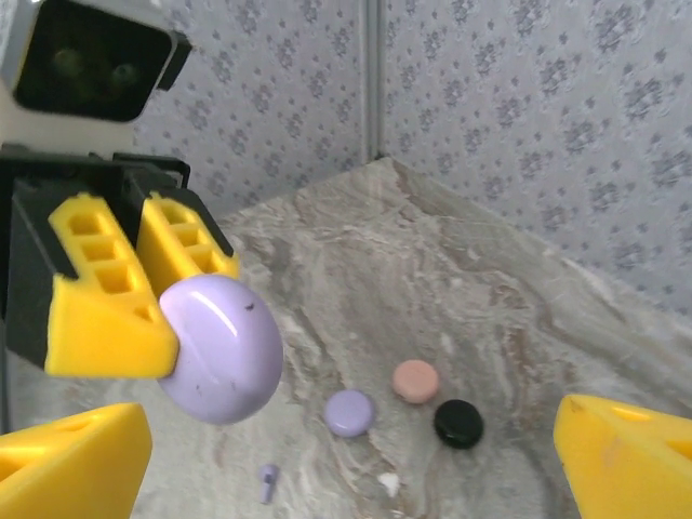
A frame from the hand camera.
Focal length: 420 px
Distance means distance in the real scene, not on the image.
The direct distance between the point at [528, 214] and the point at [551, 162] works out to 3.9 inches.
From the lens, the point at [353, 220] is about 28.4 inches away.
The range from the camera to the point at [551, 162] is 23.9 inches.
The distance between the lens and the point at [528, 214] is 26.8 inches.
